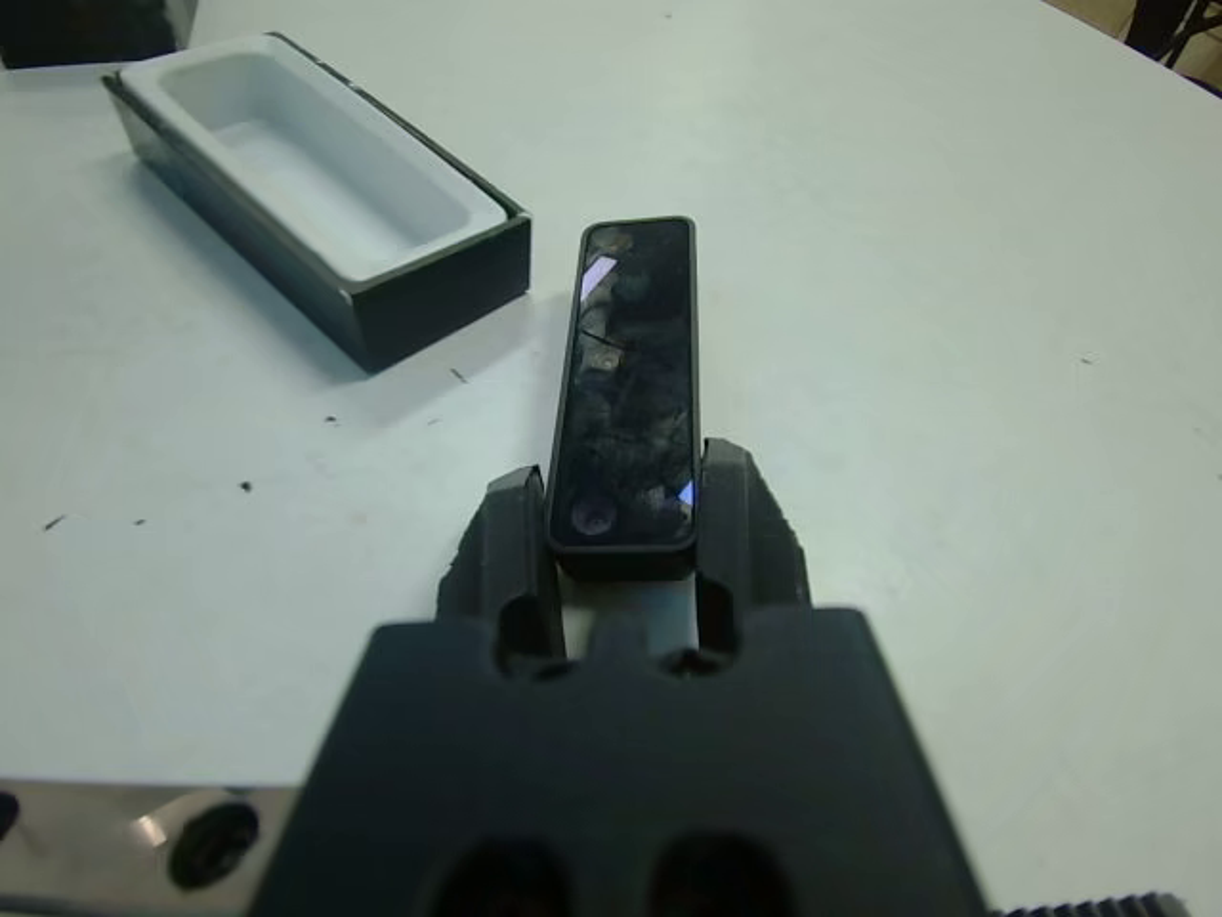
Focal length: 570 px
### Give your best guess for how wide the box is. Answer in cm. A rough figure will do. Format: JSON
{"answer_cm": 5}

